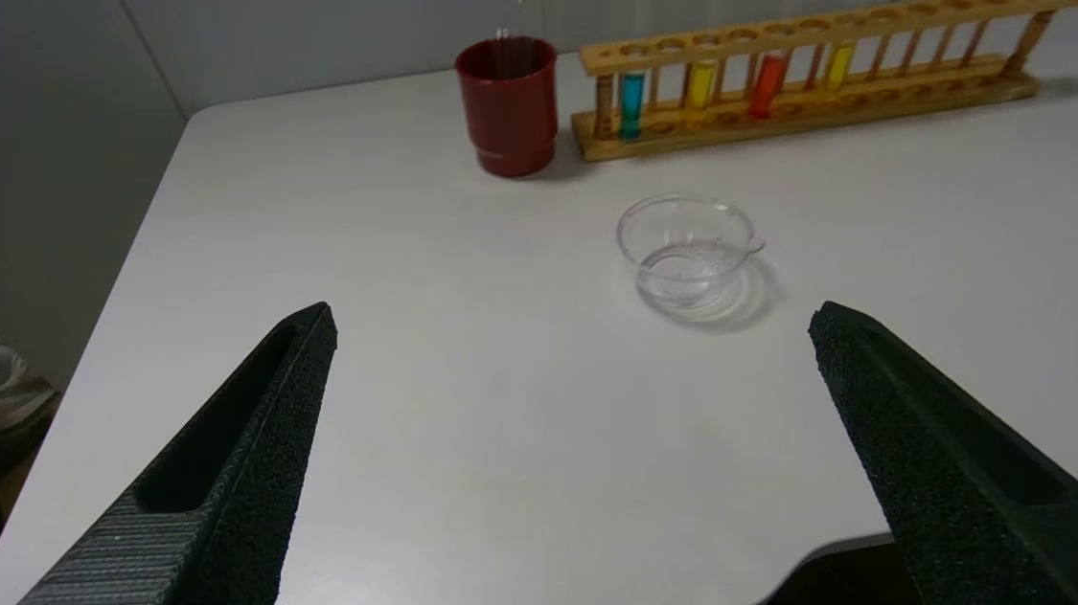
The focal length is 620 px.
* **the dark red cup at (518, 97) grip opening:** 72 mm
